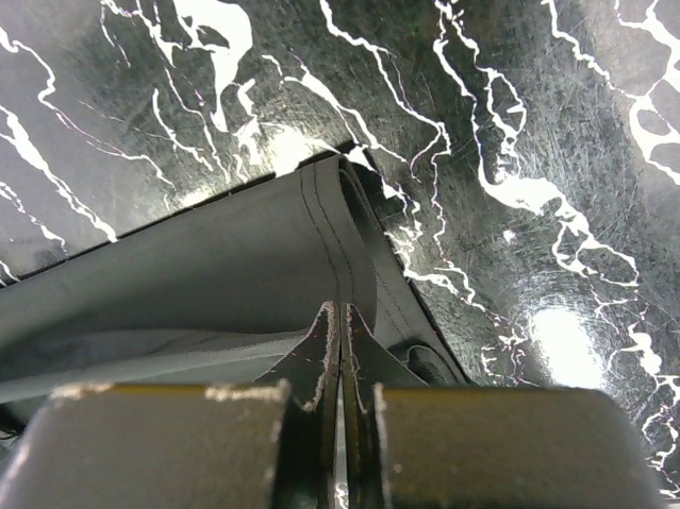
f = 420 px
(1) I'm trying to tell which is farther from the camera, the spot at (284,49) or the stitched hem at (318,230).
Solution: stitched hem at (318,230)
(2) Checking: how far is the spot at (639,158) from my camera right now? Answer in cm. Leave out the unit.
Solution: 15.5
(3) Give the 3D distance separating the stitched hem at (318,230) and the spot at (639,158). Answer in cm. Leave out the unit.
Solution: 13.3
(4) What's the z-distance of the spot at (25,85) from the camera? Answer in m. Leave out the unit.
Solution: 0.193
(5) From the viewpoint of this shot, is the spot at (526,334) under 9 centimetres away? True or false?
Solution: false
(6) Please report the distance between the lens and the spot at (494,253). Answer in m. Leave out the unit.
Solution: 0.189
